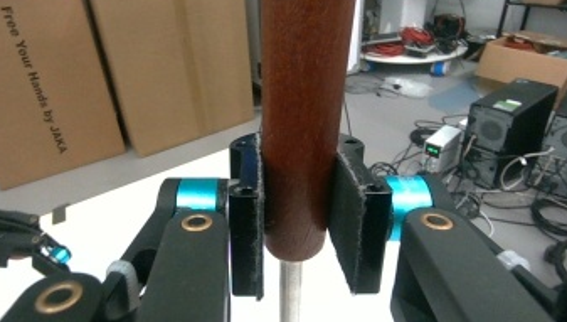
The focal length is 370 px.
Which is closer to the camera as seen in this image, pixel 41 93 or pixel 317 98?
pixel 317 98

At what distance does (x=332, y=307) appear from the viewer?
1.387 feet

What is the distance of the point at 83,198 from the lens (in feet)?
5.348

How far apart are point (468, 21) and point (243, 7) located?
2123 millimetres

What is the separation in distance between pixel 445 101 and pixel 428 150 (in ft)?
2.791

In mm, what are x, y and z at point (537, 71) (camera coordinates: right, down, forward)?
(1445, -512, 2175)

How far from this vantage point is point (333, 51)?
0.077 m

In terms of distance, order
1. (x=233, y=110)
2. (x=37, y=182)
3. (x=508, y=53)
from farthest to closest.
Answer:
1. (x=508, y=53)
2. (x=233, y=110)
3. (x=37, y=182)

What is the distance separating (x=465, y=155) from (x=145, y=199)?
143.7 cm

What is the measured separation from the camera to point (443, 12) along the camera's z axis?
3.207 m

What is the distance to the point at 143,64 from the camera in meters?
1.730

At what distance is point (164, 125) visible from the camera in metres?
1.922

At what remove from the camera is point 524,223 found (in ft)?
4.754

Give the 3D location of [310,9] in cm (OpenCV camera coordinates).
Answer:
(0.5, -3.0, 7.2)

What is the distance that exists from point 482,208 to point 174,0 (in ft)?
5.330

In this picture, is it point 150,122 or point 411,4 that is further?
point 411,4

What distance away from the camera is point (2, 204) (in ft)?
5.275

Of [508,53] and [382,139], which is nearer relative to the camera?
[382,139]

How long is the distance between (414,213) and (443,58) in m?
2.988

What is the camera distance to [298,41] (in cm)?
7.5

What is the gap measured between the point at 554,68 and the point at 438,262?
8.406ft

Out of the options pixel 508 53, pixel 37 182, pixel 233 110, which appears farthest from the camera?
pixel 508 53

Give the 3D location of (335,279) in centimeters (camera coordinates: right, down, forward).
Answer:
(6.2, 14.3, 45.6)
